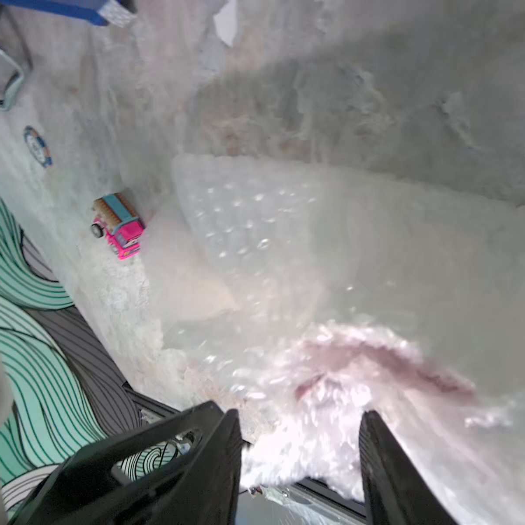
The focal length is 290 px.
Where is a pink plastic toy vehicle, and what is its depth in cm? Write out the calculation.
Position in the image: (118, 223)
Edge pixels: (104, 236), (134, 211)
Apparent size = √((134 - 104)² + (236 - 211)²) = 39 px
Actual size ≈ 3.4 cm
Depth = focal length × actual size / apparent size = 290 × 3.4 / 39 = 25.3 cm
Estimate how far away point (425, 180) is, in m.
0.135
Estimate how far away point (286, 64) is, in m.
0.143
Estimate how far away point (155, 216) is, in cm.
26.1
